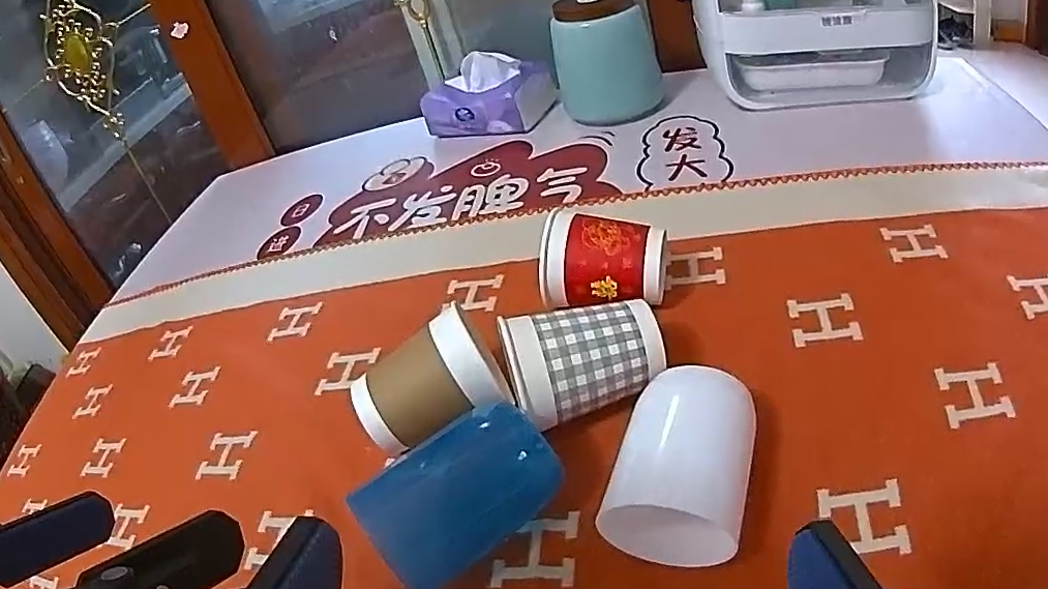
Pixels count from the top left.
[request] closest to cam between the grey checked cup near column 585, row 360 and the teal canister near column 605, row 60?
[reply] grey checked cup
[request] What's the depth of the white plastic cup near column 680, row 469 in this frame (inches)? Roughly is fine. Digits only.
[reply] 11
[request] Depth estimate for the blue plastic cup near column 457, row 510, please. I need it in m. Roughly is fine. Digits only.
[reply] 0.31
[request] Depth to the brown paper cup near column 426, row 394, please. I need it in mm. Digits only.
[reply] 373
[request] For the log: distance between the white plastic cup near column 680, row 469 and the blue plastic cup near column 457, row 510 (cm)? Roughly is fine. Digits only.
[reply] 11
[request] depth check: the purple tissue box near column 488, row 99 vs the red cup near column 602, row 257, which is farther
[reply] purple tissue box
